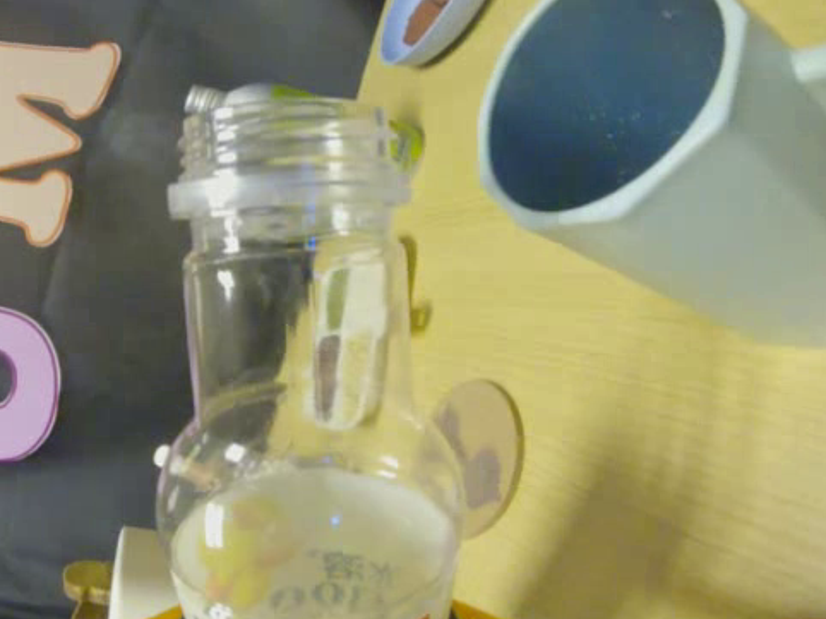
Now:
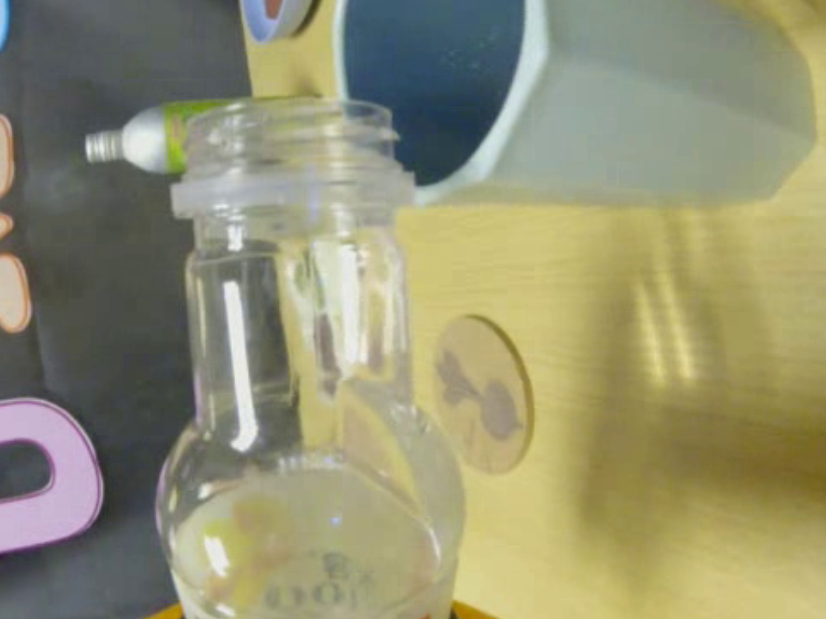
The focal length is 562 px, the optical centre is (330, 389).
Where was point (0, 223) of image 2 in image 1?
[69, 142]
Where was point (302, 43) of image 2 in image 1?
[428, 75]
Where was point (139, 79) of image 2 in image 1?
[254, 58]
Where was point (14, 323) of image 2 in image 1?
[40, 237]
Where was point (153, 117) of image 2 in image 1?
[271, 91]
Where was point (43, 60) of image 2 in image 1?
[178, 9]
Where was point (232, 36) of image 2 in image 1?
[358, 49]
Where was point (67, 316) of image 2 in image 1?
[93, 250]
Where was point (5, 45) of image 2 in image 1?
out of view
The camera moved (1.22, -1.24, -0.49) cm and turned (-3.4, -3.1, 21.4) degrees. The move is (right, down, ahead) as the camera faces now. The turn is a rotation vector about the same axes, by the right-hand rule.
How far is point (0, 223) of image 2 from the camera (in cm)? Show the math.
Match in image 1: (69, 142)
Lens distortion: too large to triangulate
Depth by eye ≈ 63.3 cm
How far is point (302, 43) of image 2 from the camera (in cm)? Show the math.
Match in image 1: (428, 75)
Lens distortion: too large to triangulate
Depth by eye ≈ 39.8 cm
